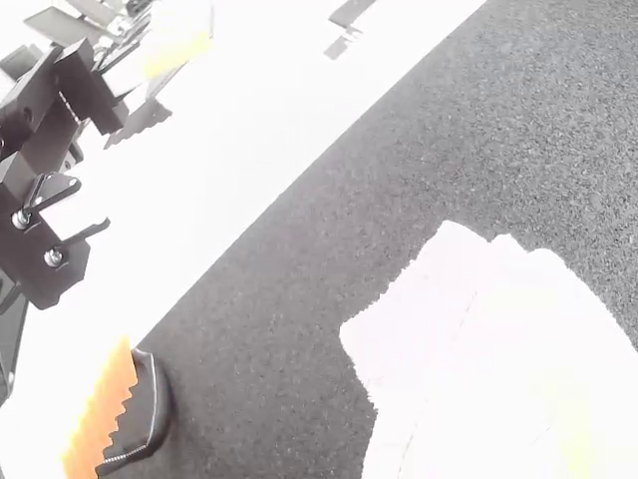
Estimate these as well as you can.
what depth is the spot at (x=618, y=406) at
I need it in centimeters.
17.0
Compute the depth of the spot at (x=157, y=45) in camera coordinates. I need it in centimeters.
24.6
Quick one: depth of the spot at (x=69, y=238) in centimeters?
17.7
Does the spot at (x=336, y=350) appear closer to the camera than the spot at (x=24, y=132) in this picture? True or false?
False.
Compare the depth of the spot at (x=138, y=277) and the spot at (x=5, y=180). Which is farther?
spot at (x=138, y=277)
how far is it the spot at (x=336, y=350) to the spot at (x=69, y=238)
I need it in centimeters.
17.1
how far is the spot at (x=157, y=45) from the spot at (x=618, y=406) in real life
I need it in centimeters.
26.3
